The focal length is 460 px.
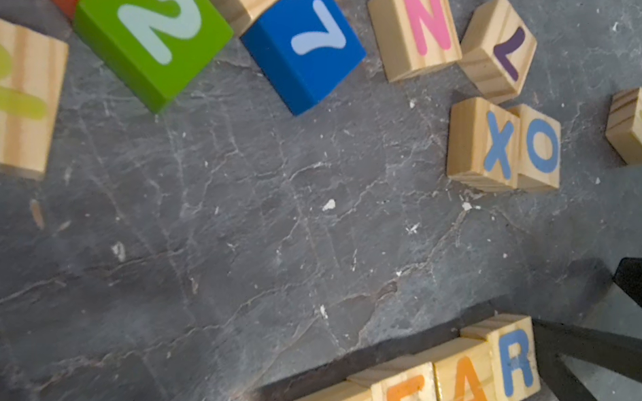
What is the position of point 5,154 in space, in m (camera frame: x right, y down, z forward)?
(-0.070, -0.009, 0.098)

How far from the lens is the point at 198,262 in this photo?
5.26 inches

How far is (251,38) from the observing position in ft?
0.48

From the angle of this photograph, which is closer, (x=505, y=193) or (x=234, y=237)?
(x=234, y=237)

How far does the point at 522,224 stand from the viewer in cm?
22.3

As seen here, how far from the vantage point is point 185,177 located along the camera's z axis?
0.14m

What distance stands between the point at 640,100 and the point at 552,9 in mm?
72

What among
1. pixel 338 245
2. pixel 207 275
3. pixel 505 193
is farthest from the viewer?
pixel 505 193

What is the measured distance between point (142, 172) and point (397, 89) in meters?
0.10

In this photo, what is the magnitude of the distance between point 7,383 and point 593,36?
317 mm

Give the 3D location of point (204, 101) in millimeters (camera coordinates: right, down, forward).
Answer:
(-36, -28, 141)

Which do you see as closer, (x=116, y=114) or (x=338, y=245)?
(x=116, y=114)

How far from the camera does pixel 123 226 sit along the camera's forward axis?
0.404ft

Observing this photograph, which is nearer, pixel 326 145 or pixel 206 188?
pixel 206 188

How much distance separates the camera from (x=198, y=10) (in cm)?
12.7

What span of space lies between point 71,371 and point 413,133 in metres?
0.14

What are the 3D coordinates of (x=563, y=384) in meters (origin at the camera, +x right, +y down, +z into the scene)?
(0.102, 0.073, 0.194)

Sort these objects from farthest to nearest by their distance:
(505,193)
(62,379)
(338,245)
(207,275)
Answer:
1. (505,193)
2. (338,245)
3. (207,275)
4. (62,379)

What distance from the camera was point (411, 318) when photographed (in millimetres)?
178

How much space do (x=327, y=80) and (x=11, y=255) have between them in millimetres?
101

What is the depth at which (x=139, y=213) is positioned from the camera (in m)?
0.13

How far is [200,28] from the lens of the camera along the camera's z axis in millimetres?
127

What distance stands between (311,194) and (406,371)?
0.07 metres
